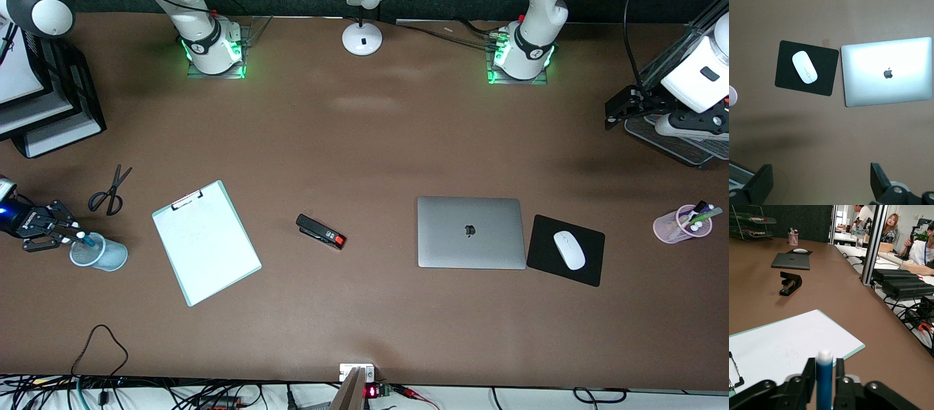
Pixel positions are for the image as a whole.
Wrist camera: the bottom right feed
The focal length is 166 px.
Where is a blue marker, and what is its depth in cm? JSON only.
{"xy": [824, 376], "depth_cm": 15.3}
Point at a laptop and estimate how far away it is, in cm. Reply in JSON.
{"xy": [790, 261], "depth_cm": 100.3}
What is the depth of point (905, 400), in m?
0.096
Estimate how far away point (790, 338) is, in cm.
42.7
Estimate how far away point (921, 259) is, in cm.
165.2
